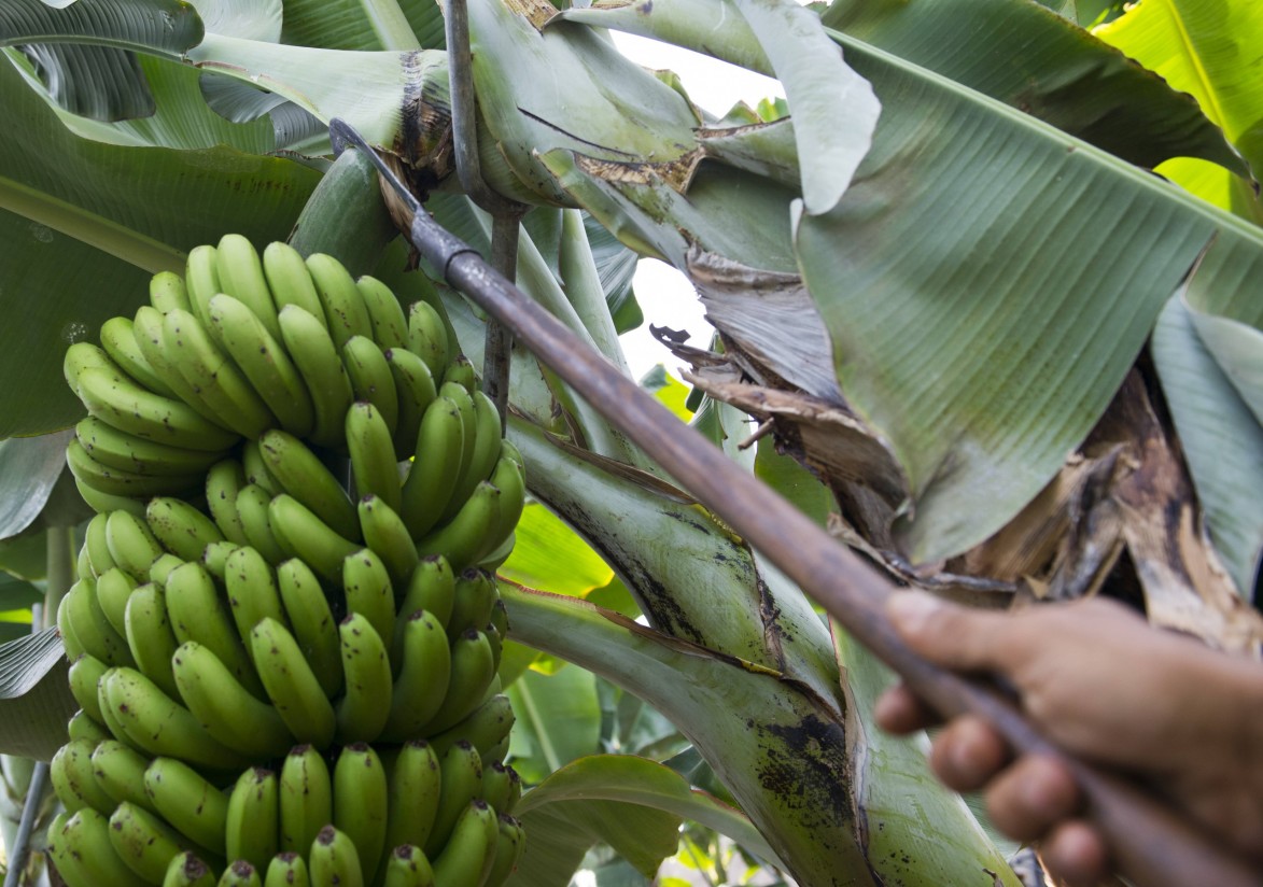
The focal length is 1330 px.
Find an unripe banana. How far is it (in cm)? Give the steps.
Position in the image: (160, 721)
Opposite edges: (101, 680), (235, 769)
Size in the image = sqrt((235 - 101)^2 + (769 - 680)^2) = 161 px
True size ≈ 12.8 cm
Distance = focal length * true size / size in the image = 1330 * 12.8 / 161 = 105.7 cm
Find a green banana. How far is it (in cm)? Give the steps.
Position in the image: (150, 413)
Opposite edges: (79, 384), (232, 445)
Size in the image = sqrt((232 - 79)^2 + (445 - 384)^2) = 165 px
True size ≈ 14.3 cm
Distance = focal length * true size / size in the image = 1330 * 14.3 / 165 = 115.3 cm
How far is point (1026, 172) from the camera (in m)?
1.100
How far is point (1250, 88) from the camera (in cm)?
147.2
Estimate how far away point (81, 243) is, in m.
1.540
